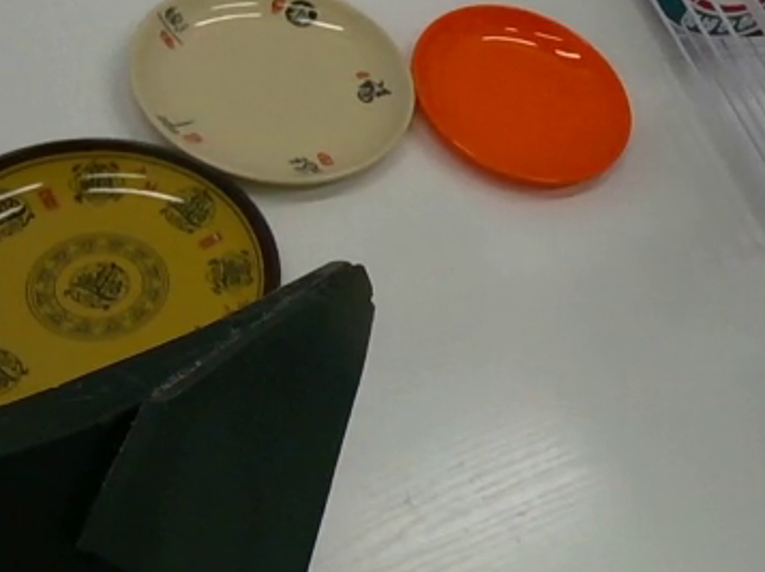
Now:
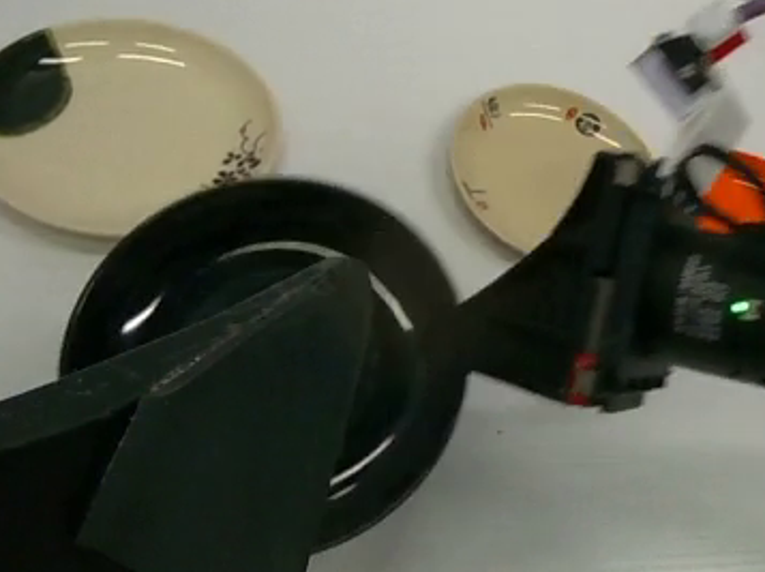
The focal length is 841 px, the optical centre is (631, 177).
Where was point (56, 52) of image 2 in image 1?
out of view
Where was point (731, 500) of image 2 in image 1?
[561, 372]
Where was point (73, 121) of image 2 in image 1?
out of view
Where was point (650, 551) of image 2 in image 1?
[488, 454]
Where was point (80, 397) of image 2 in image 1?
on the gripper
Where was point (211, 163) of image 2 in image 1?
out of view
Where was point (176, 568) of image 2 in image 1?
on the gripper
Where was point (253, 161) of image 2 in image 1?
out of view
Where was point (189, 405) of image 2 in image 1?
on the gripper
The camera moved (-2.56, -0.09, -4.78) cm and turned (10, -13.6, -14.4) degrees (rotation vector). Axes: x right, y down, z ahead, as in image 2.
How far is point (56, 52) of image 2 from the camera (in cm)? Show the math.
Match in image 1: out of view, so can't triangulate
Depth by eye ≈ 46.5 cm
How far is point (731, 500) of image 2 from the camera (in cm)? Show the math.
Match in image 1: (561, 372)
Lens distortion: small
With the camera's turn undone = (561, 372) rotated by (-10, 13.6, 14.4) degrees = (693, 535)
Shift in x = 693 - 731 = -38 px
Pixels from centre = 693 - 631 = 62 px
Depth = (focal length * move right - pixels from centre * move ahead) / shift = (841 * (-2.56) - 62 * (-4.78)) / (-38) = (-2152.96 - (-296.36)) / (-38) = -1856.6 / (-38) = 48.9 cm
